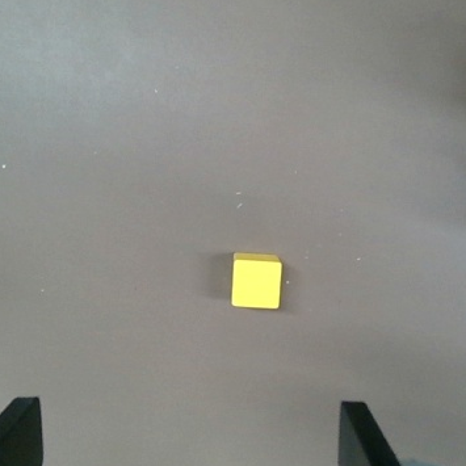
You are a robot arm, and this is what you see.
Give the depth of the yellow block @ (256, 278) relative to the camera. 0.531 m
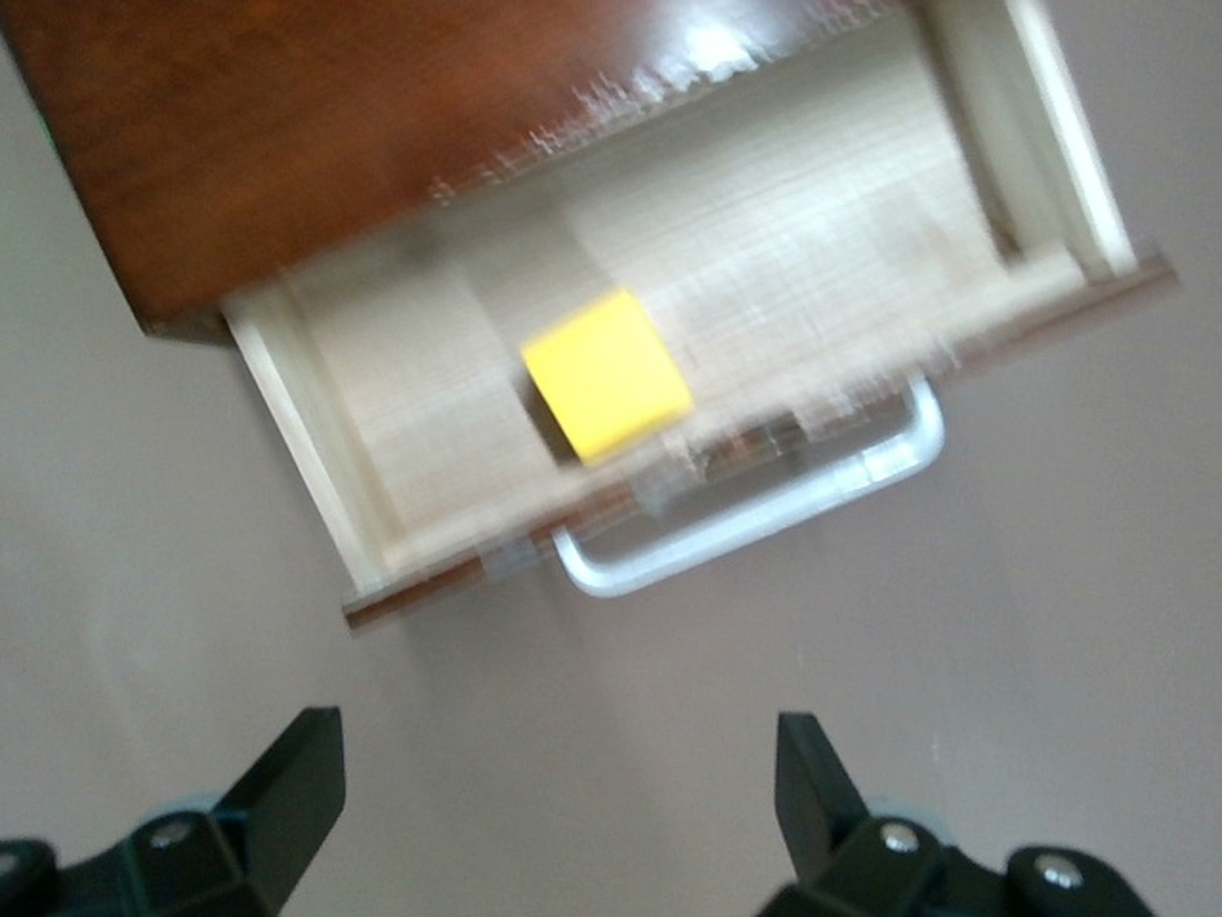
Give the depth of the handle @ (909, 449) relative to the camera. 0.304 m
